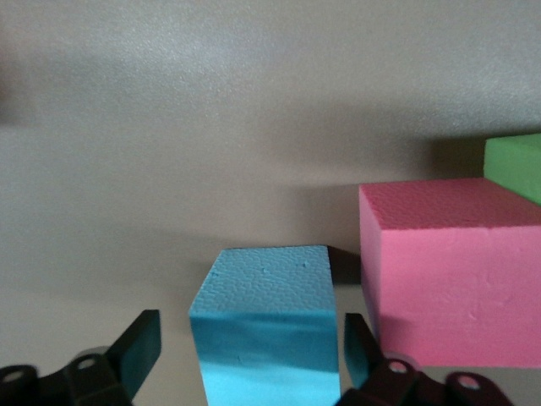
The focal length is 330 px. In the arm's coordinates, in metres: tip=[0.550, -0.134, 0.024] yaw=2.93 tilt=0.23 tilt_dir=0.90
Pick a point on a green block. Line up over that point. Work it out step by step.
Green block: at (511, 156)
Going straight down, the gripper lands at: (252, 330)
Gap right in the picture ≈ 0.115 m
Gap up in the picture ≈ 0.085 m
Picture right, in the arm's axes = (cos(yaw), sin(yaw)) = (cos(2.93), sin(2.93)) = (-0.978, 0.210)
Picture up, in the arm's axes = (-sin(yaw), cos(yaw)) = (-0.210, -0.978)
Move = gap right × picture right + gap up × picture up = 0.115 × (-0.978, 0.210) + 0.085 × (-0.210, -0.978) = (-0.130, -0.059) m
Target = tip + move = (0.550, -0.134) + (-0.130, -0.059) = (0.420, -0.193) m
Distance to move = √((-0.130)² + (-0.059)²) = 0.143 m
Lined up to begin with (within 0.02 m)? 0.143 ≥ 0.02, so no
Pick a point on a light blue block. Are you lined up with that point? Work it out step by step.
Light blue block: at (264, 309)
Going straight down, the gripper lands at: (252, 330)
Gap right in the picture ≈ 0.010 m
Gap up in the picture ≈ 0.030 m
Picture right, in the arm's axes = (cos(yaw), sin(yaw)) = (cos(2.93), sin(2.93)) = (-0.978, 0.210)
Picture up, in the arm's axes = (-sin(yaw), cos(yaw)) = (-0.210, -0.978)
Move = gap right × picture right + gap up × picture up = 0.010 × (-0.978, 0.210) + 0.030 × (-0.210, -0.978) = (-0.016, -0.027) m
Target = tip + move = (0.550, -0.134) + (-0.016, -0.027) = (0.534, -0.161) m
Distance to move = √((-0.016)² + (-0.027)²) = 0.031 m
Lined up (within 0.02 m)? 0.031 ≥ 0.02, so no
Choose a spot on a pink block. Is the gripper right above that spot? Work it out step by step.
Pink block: at (451, 247)
Going straight down, the gripper lands at: (252, 330)
Gap right in the picture ≈ 0.077 m
Gap up in the picture ≈ 0.060 m
Picture right, in the arm's axes = (cos(yaw), sin(yaw)) = (cos(2.93), sin(2.93)) = (-0.978, 0.210)
Picture up, in the arm's axes = (-sin(yaw), cos(yaw)) = (-0.210, -0.978)
Move = gap right × picture right + gap up × picture up = 0.077 × (-0.978, 0.210) + 0.060 × (-0.210, -0.978) = (-0.088, -0.043) m
Target = tip + move = (0.550, -0.134) + (-0.088, -0.043) = (0.462, -0.177) m
Distance to move = √((-0.088)² + (-0.043)²) = 0.098 m
Lined up (within 0.02 m)? 0.098 ≥ 0.02, so no
